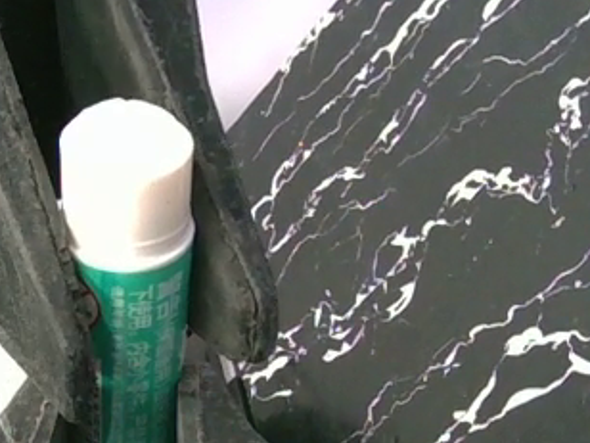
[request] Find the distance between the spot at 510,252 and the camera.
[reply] About 45.9 cm.
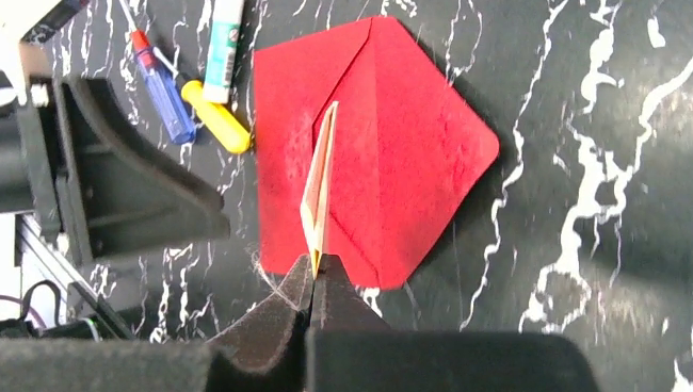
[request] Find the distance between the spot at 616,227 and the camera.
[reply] About 20.3 cm.
